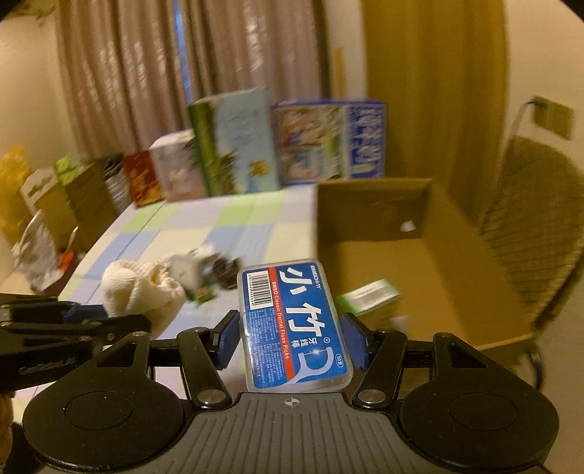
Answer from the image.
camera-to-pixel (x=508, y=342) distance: 174 millimeters.
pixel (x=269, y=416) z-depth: 51 millimeters.
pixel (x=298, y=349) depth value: 119 millimeters.
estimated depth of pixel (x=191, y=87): 1291 millimeters.
